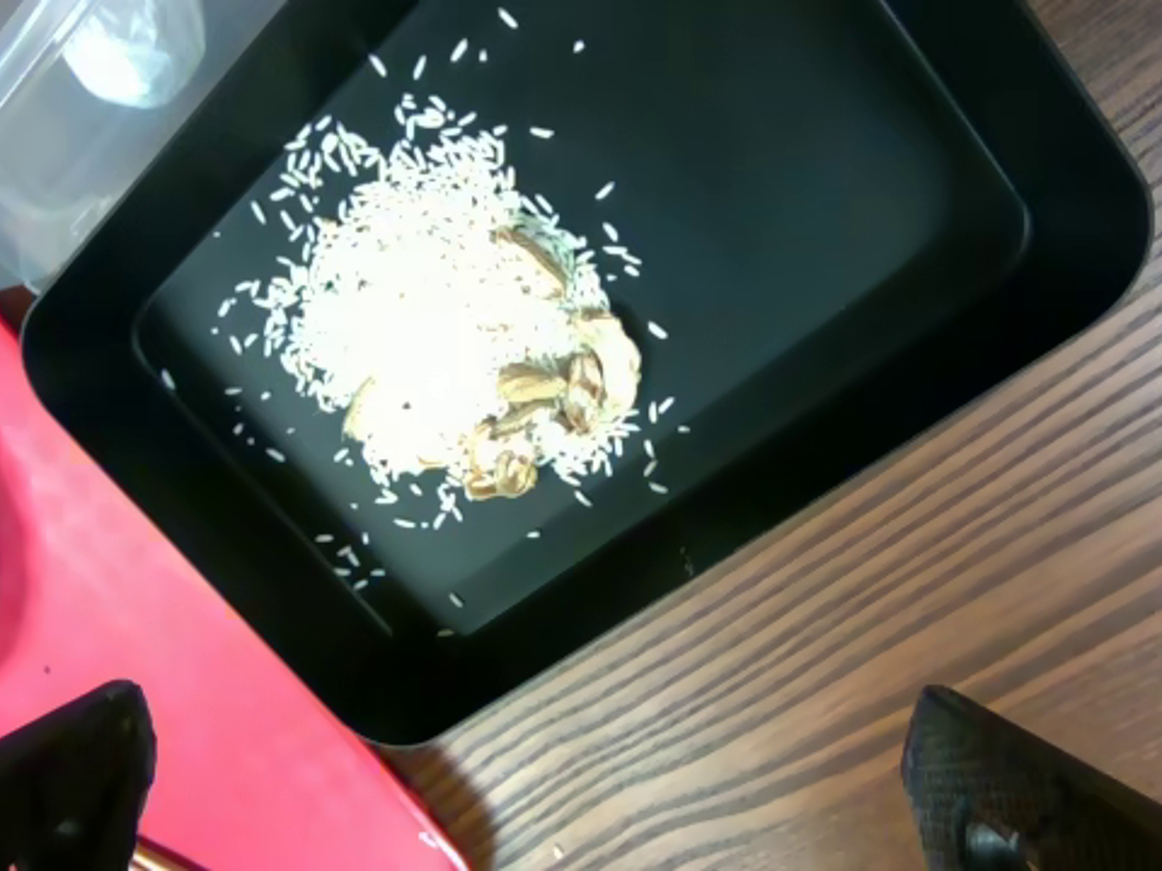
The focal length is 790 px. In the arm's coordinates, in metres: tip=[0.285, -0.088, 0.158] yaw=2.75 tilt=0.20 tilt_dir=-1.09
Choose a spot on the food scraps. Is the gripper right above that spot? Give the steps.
Food scraps: pixel (463, 339)
Where the gripper would land: (609, 395)
Offset right in the image ≈ -0.046 m
Offset up in the image ≈ 0.017 m
Image right, in the arm's axes = (cos(yaw), sin(yaw)) = (cos(2.75), sin(2.75)) = (-0.924, 0.382)
Image up, in the arm's axes = (-sin(yaw), cos(yaw)) = (-0.382, -0.924)
Move = offset right × image right + offset up × image up = -0.046 × (-0.924, 0.382) + 0.017 × (-0.382, -0.924) = (0.036, -0.033) m
Goal = tip + move = (0.285, -0.088) + (0.036, -0.033) = (0.321, -0.121) m
Distance to move = √(0.036² + (-0.033)²) = 0.049 m
Lined up (within 0.02 m)? 0.049 ≥ 0.02, so no
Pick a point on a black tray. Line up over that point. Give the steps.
Black tray: pixel (923, 218)
Where the gripper would land: (609, 395)
Offset right in the image ≈ 0.087 m
Offset up in the image ≈ 0.054 m
Image right, in the arm's axes = (cos(yaw), sin(yaw)) = (cos(2.75), sin(2.75)) = (-0.924, 0.382)
Image up, in the arm's axes = (-sin(yaw), cos(yaw)) = (-0.382, -0.924)
Move = offset right × image right + offset up × image up = 0.087 × (-0.924, 0.382) + 0.054 × (-0.382, -0.924) = (-0.101, -0.017) m
Goal = tip + move = (0.285, -0.088) + (-0.101, -0.017) = (0.184, -0.105) m
Distance to move = √((-0.101)² + (-0.017)²) = 0.102 m
Lined up already (within 0.02 m)? 0.102 ≥ 0.02, so no
